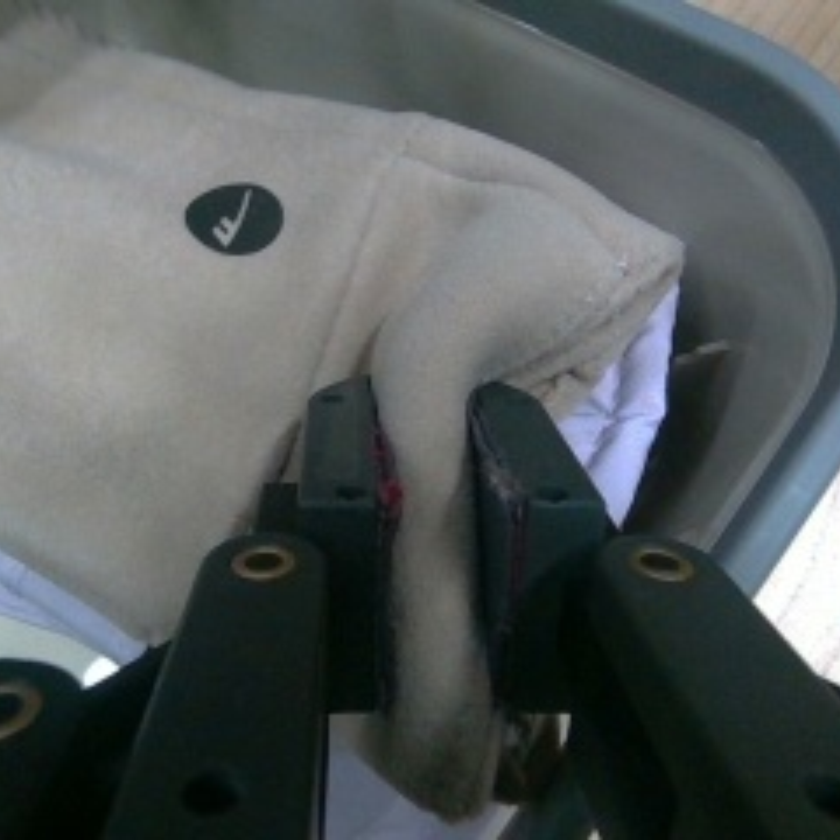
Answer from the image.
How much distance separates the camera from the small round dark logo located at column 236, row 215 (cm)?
Looks like 12.8 centimetres.
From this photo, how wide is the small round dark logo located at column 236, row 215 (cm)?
About 1.6 centimetres across.
